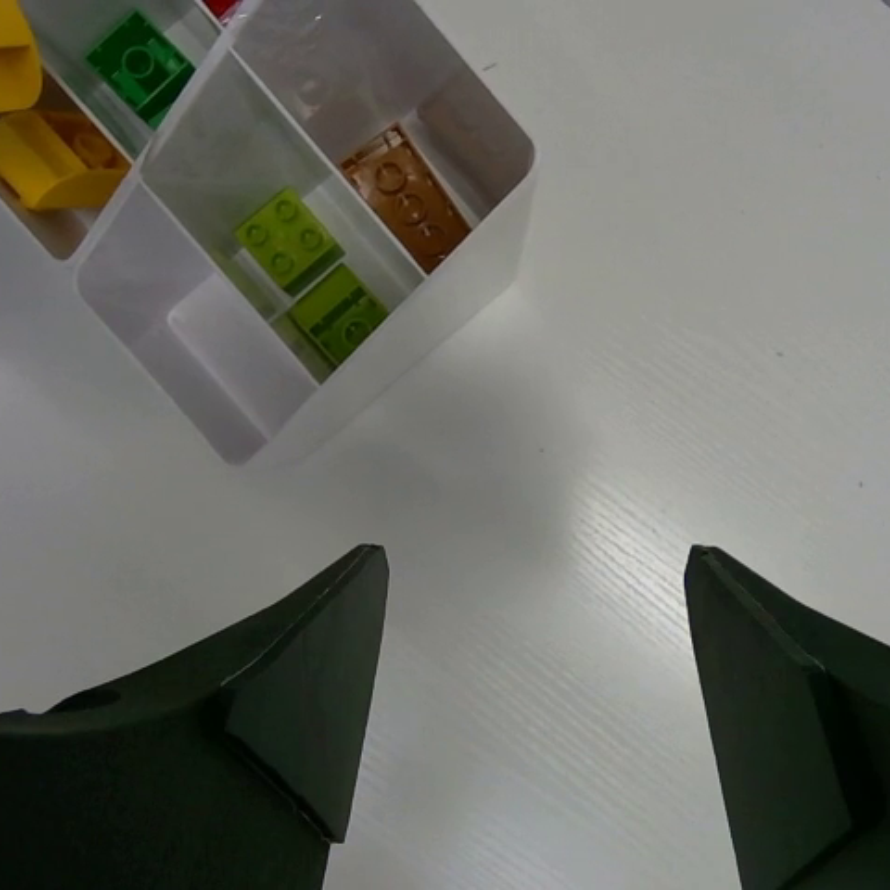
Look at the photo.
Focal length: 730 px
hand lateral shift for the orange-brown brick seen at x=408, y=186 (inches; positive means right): -2
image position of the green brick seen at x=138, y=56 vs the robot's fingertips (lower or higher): higher
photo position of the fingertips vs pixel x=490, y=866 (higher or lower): higher
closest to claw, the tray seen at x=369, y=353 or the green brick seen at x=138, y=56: tray
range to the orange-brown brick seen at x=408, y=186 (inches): 12
